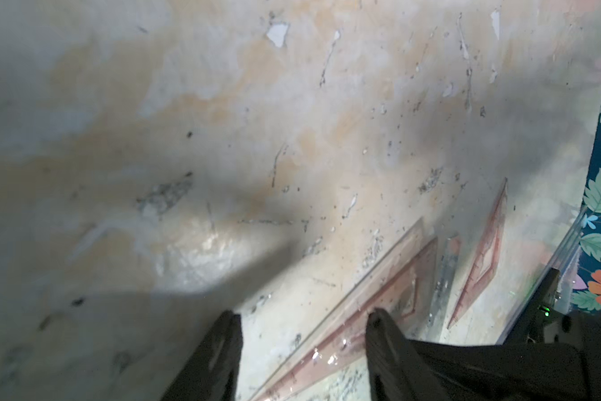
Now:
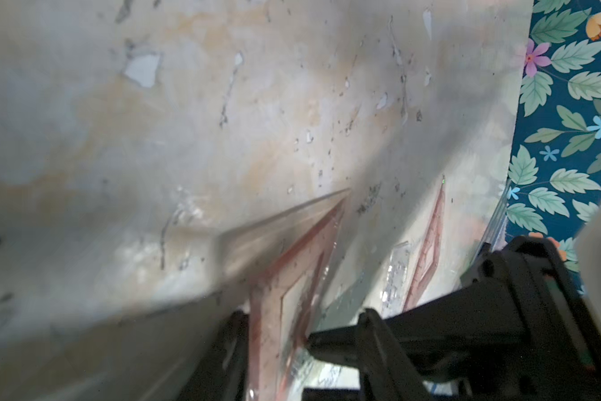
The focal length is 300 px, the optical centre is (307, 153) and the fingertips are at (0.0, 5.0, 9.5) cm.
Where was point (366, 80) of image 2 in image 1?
[434, 68]
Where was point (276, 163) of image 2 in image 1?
[356, 125]
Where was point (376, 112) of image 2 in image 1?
[442, 99]
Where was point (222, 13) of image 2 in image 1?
out of view
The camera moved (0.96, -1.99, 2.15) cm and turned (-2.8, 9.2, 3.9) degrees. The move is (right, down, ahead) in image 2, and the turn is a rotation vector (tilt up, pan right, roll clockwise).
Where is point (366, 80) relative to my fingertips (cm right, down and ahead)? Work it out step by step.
Same point in image 1: (434, 68)
Lens distortion: small
Without the rotation = (434, 68) rotated by (2.8, -9.2, -3.9) degrees = (376, 50)
Disparity in y = 50 − 80 = -30 px
Pixels from centre = 50 − 153 = -103 px
Depth = (focal length × move down − pixels from centre × move ahead) / disparity = (300 × (-1.99) − (-103) × 2.15) / (-30) = (-597 − (-221.45)) / (-30) = -375.55 / (-30) = 12.5 cm
Right of the camera ≈ 2.4 cm
Down from the camera ≈ -2.8 cm
From the fingertips = (right, down, depth) − fingertips = (2.4, -2.8, 12.5) − (0.0, 5.0, 9.5) = (2.4, -7.8, 3.0) cm
Between the fingers? no
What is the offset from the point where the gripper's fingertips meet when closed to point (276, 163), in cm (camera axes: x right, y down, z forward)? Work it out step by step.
Same point in image 1: (356, 125)
Lens distortion: small
Without the rotation = (356, 125) rotated by (2.8, -9.2, -3.9) degrees = (305, 109)
Disparity in y = 109 − 163 = -54 px
Pixels from centre = 109 − 153 = -44 px
Depth = (focal length × move down − pixels from centre × move ahead) / disparity = (300 × (-1.99) − (-44) × 2.15) / (-54) = (-597 − (-94.6)) / (-54) = -502.4 / (-54) = 9.3 cm
Right of the camera = (x − centre x) × depth / focal length = (276 − 307) × 9.3 / 300 = -1.0 cm
Down from the camera = (y − centre y) × depth / focal length = (163 − 153) × 9.3 / 300 = 0.3 cm
From the fingertips = (right, down, depth) − fingertips = (-1.0, 0.3, 9.3) − (0.0, 5.0, 9.5) = (-1.0, -4.7, -0.2) cm
Between the fingers? no
